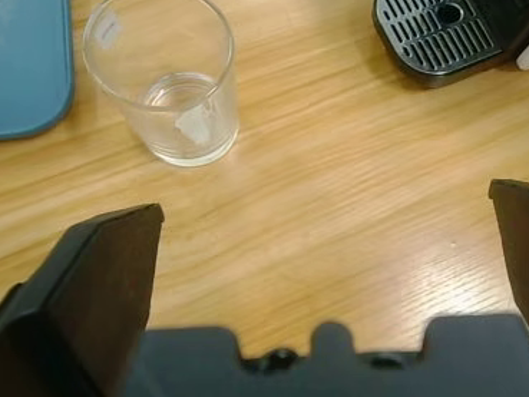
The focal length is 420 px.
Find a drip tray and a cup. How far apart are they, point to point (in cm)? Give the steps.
Drip tray: pixel (432, 26), depth ≈ 30.1 cm
Cup: pixel (158, 43), depth ≈ 26.8 cm
Offset in the image plane ≈ 18.3 cm
Depth offset = 30.1 - 26.8 = 3.3 cm
Straight-line distance = √(offset in the image plane² + depth offset²) = √(18.3² + 3.3²) = 18.6 cm
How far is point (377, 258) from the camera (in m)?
0.287
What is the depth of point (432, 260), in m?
0.292
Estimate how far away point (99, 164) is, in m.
0.277
